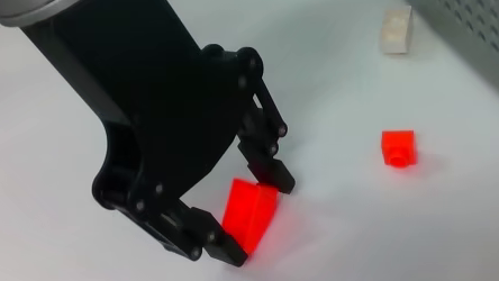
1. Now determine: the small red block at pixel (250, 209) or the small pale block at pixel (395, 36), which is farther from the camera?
The small pale block.
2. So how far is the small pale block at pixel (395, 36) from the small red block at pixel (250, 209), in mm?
About 138 mm.
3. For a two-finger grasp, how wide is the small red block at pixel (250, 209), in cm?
About 2.2 cm.
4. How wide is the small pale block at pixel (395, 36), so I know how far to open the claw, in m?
About 0.017 m.
